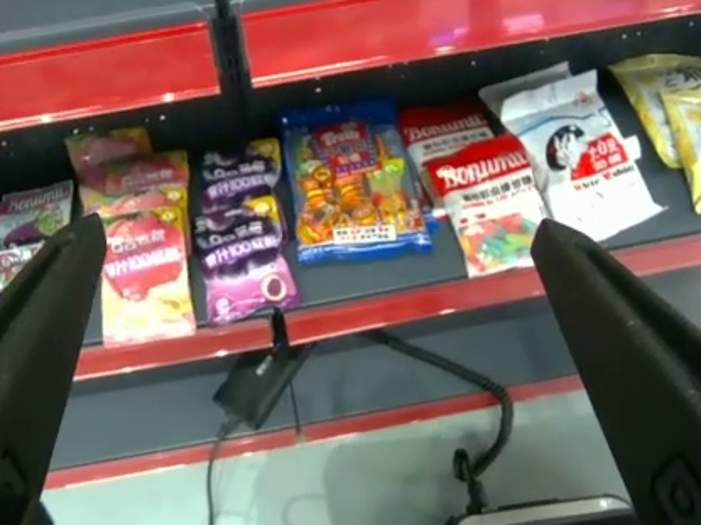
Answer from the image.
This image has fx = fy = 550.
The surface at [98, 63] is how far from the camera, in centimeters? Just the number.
29.6

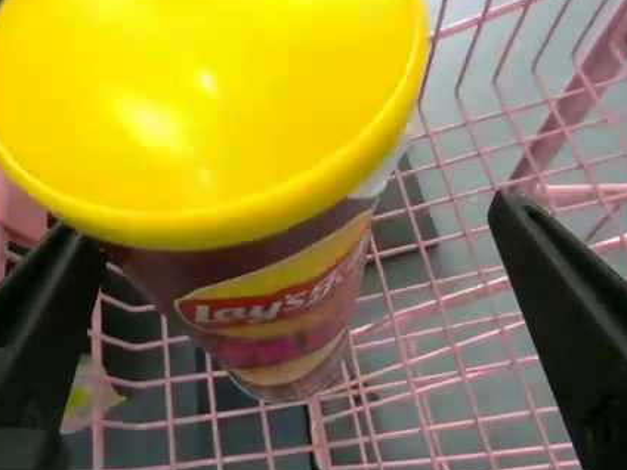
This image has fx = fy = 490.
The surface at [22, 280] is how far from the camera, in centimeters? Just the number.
8.4

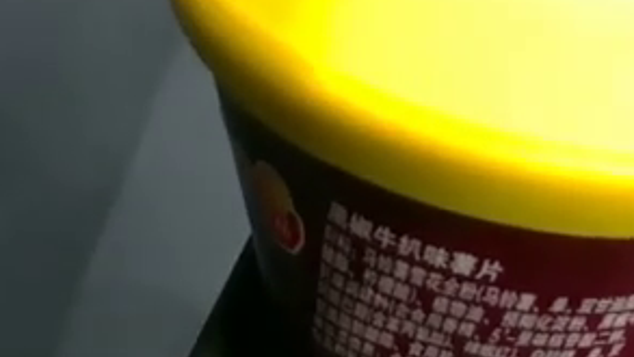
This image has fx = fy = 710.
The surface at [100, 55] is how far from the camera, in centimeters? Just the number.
36.7

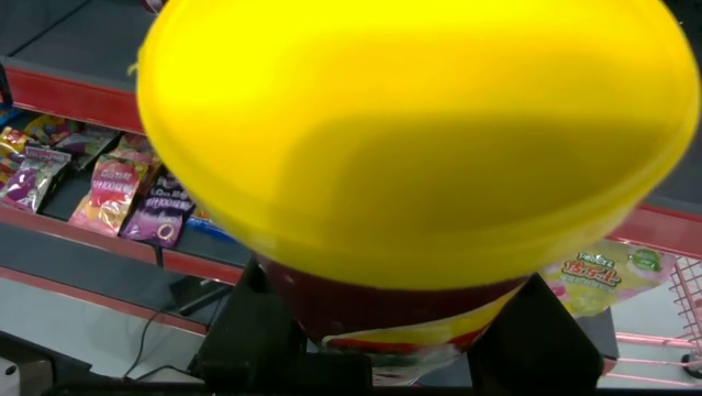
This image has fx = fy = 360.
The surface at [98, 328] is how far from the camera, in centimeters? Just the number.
106.3

